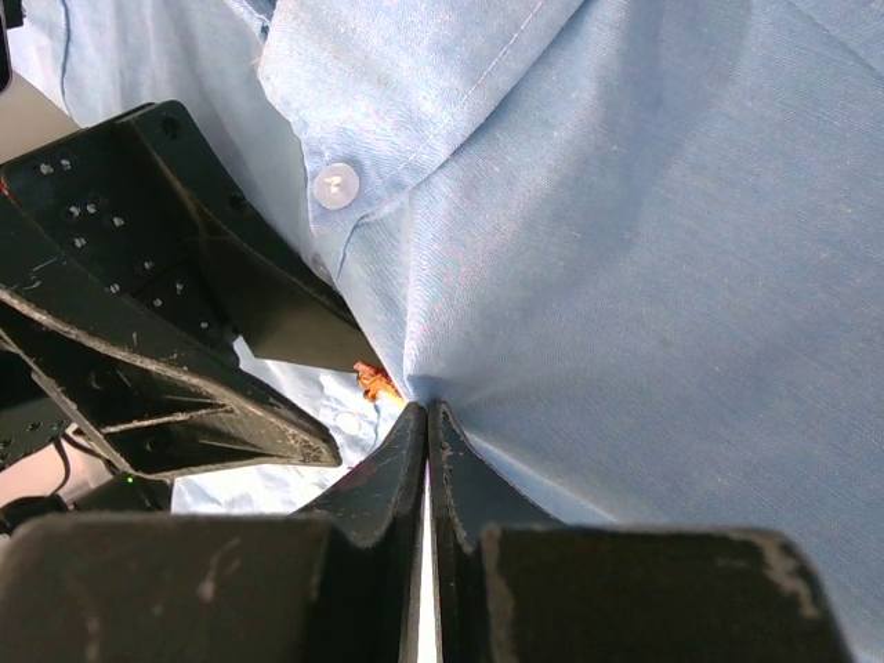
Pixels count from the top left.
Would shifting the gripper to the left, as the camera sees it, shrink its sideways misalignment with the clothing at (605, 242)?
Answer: no
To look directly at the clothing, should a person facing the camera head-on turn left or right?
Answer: left
